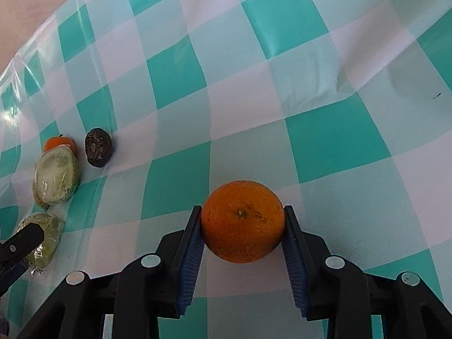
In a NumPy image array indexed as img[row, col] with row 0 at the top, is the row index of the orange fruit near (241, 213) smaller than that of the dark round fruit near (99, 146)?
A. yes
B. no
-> B
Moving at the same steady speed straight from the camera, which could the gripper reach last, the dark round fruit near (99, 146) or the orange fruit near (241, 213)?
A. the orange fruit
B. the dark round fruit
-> B
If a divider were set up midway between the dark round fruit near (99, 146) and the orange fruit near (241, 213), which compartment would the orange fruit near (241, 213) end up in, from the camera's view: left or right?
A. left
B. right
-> B
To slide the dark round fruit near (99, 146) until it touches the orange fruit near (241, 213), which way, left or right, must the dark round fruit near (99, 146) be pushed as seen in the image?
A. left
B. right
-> B
